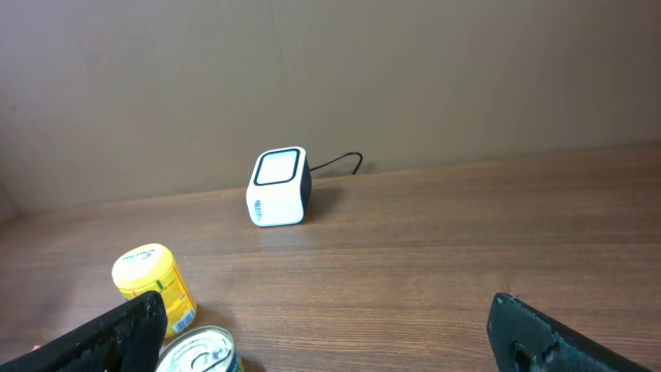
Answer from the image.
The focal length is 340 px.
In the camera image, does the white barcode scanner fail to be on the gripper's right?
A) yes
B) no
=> A) yes
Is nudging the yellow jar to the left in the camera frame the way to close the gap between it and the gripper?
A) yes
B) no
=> B) no
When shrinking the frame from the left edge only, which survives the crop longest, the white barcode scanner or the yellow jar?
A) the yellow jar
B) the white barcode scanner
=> B) the white barcode scanner
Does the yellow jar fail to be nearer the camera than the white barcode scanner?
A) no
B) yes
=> A) no
